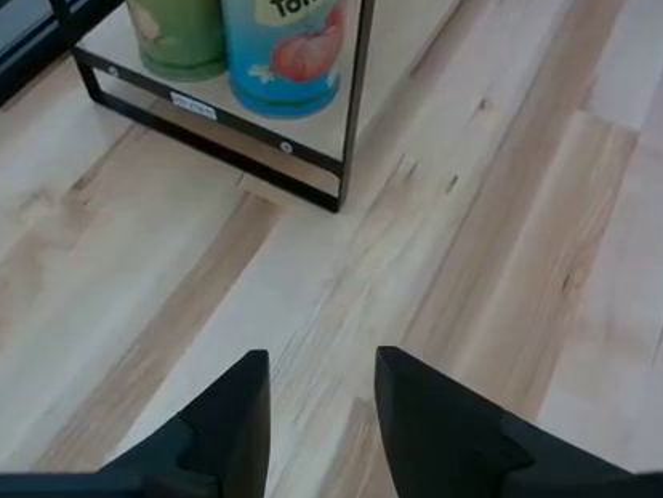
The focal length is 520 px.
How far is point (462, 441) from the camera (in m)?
0.067
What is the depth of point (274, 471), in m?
0.254
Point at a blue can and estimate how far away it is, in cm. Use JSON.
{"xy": [285, 20], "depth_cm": 24.7}
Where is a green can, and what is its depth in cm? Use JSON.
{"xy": [175, 13], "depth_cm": 28.2}
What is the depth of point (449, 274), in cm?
30.4
